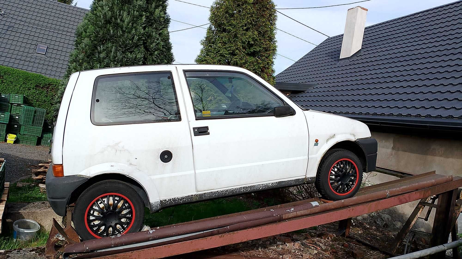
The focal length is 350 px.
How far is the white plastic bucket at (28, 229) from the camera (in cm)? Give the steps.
Opposite edges: (13, 228), (40, 228)
Physical span: about 36.3 cm
Span in pixels = 40 - 13 = 27 px
Depth = focal length * physical span / span in pixels = 350 * 36.3 / 27 = 470.6 cm
